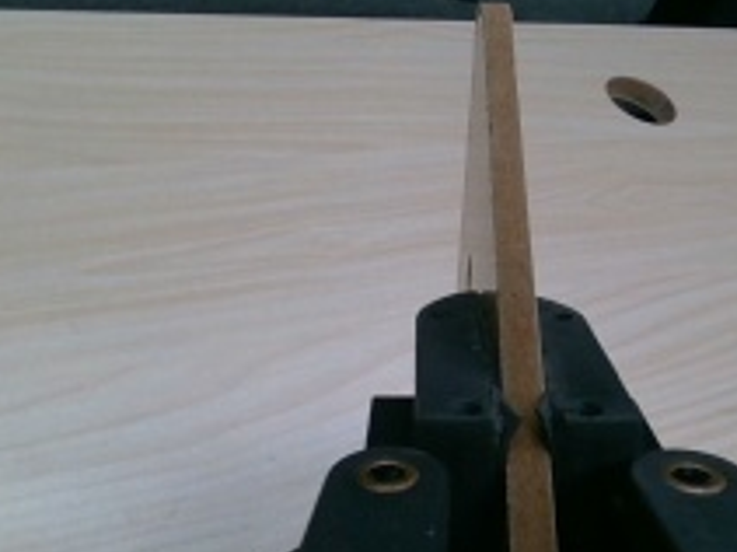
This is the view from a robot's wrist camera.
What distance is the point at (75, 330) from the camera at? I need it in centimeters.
28.6
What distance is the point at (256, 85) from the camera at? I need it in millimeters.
408
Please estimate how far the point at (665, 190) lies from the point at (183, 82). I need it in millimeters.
270
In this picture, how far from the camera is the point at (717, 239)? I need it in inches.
16.2
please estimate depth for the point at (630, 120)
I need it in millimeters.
470
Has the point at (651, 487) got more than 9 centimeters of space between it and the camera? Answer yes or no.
No.
